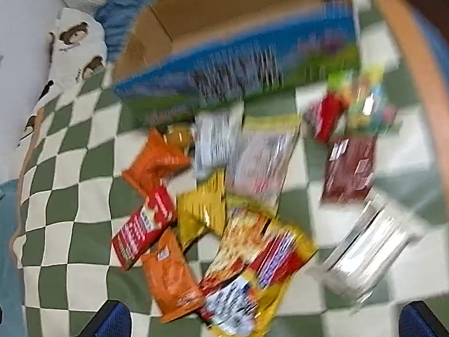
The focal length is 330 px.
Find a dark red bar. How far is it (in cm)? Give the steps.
Position in the image: (348, 168)
Edge pixels: (326, 166), (372, 171)
Apparent size = sqrt((372 - 326)**2 + (171 - 166)**2) = 46 px
Real size ~ 5.2 cm
Depth = focal length * real size / apparent size = 330 * 5.2 / 46 = 37.3 cm
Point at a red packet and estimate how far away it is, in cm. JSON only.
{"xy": [142, 228], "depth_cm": 41.3}
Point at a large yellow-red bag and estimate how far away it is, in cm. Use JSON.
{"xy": [256, 273], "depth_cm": 35.0}
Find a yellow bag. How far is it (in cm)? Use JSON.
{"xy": [202, 210], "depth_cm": 38.5}
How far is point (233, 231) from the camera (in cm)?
37.3
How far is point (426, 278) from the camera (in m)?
0.308
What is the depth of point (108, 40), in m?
1.259
